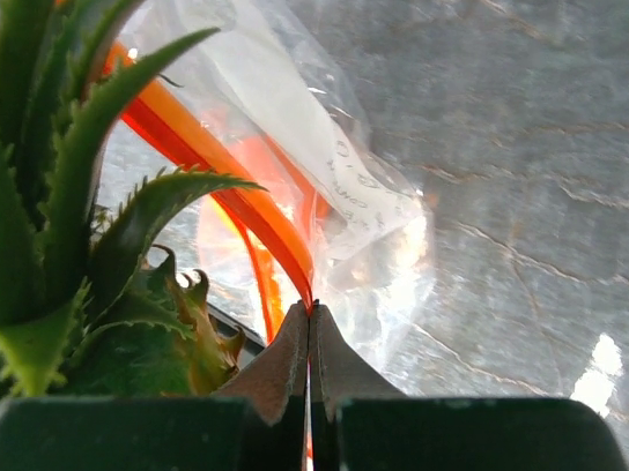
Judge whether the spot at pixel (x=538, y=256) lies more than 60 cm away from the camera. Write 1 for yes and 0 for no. 0
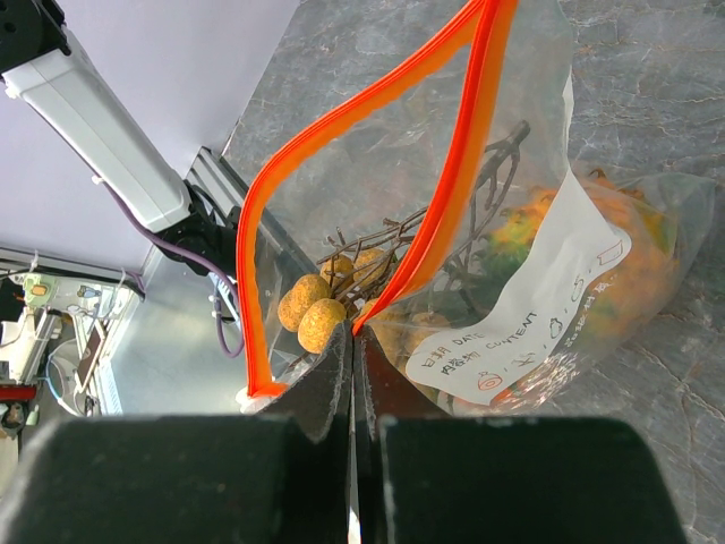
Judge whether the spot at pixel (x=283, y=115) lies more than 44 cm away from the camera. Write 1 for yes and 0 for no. 1
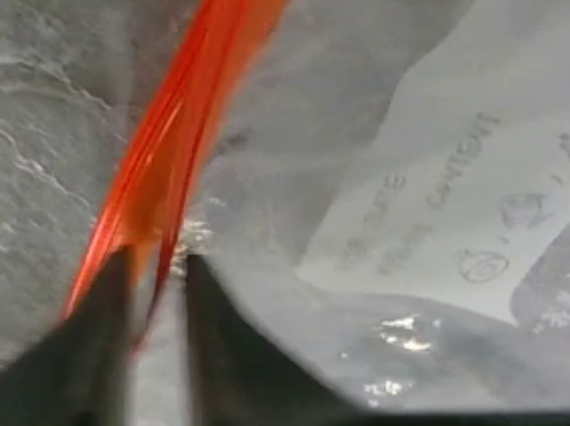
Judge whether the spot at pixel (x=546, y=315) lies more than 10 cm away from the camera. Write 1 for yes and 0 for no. 1
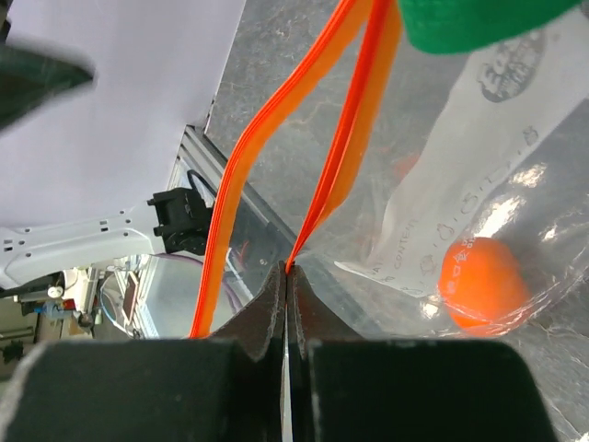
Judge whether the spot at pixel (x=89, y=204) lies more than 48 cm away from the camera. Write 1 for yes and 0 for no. 1
